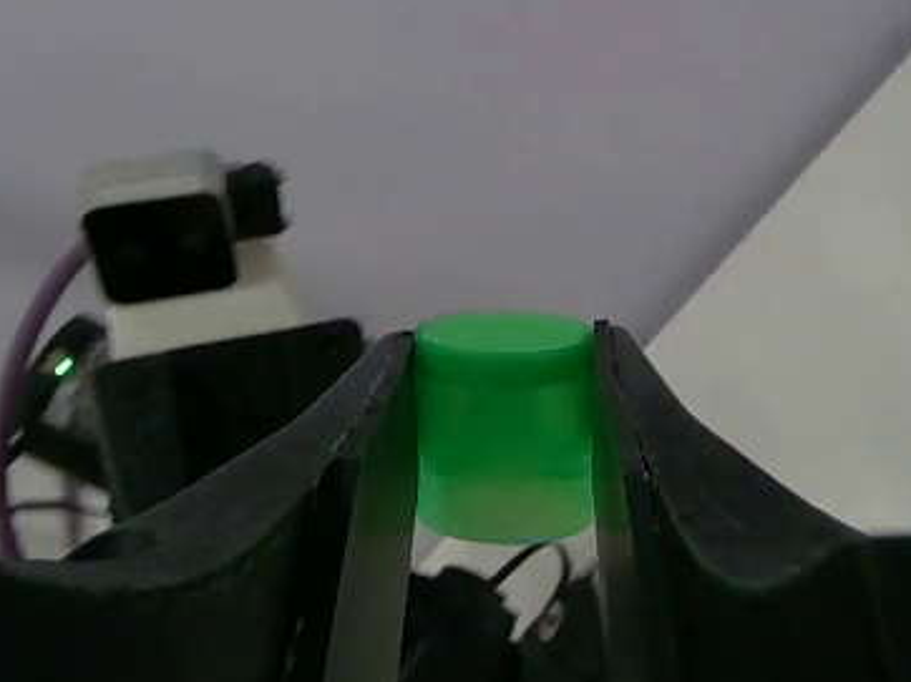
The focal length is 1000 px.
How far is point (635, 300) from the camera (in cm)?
79.7
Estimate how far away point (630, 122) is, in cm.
73.5
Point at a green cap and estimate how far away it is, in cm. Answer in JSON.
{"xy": [502, 376], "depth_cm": 13.0}
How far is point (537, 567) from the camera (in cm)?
71.1
